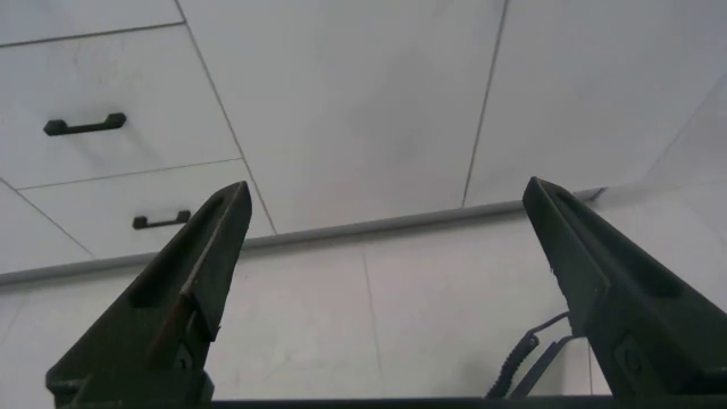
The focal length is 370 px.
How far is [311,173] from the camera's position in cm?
64.4

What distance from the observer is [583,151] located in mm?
700

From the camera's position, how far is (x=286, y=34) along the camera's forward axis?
457mm

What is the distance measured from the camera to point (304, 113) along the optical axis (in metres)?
0.547

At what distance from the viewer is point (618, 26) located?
51.2 cm

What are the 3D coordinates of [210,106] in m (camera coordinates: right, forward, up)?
(-0.209, 0.518, 0.146)

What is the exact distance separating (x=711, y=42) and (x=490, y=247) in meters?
0.510

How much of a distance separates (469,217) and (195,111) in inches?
25.21

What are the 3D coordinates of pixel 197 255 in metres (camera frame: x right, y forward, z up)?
(-0.041, 0.093, -0.011)

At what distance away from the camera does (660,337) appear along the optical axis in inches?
2.78

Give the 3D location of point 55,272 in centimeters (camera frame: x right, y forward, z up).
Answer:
(-69.7, 83.8, -14.0)

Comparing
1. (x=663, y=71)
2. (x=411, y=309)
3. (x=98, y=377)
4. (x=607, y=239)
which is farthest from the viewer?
(x=411, y=309)

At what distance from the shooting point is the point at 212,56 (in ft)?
1.521

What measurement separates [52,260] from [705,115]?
4.204 feet

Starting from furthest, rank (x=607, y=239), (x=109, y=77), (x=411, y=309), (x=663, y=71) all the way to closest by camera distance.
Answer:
(x=411, y=309)
(x=663, y=71)
(x=109, y=77)
(x=607, y=239)

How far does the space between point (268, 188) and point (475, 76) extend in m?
0.383

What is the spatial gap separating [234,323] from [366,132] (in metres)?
0.476

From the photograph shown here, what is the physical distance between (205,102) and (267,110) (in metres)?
0.084

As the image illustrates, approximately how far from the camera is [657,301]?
0.076 metres

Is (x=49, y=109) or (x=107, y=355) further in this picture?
(x=49, y=109)

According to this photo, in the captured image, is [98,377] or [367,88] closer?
[98,377]

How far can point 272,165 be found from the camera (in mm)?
617

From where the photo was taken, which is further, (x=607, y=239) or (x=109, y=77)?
(x=109, y=77)
